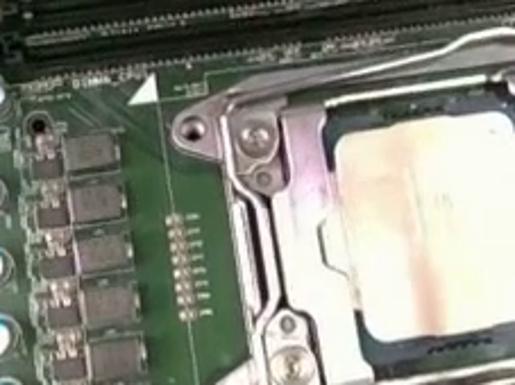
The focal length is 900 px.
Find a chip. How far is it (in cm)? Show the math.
Pixel: (96, 202)
Opposite edges: (68, 205), (123, 200)
Size in the image = sqrt((123 - 68)^2 + (205 - 200)^2) = 55 px
True size: about 1.1 cm
Distance from the camera = focal length * true size / size in the image = 900 * 1.1 / 55 = 18.0 cm
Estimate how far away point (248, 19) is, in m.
0.20
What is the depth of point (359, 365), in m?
0.18
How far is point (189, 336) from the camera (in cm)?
18.1
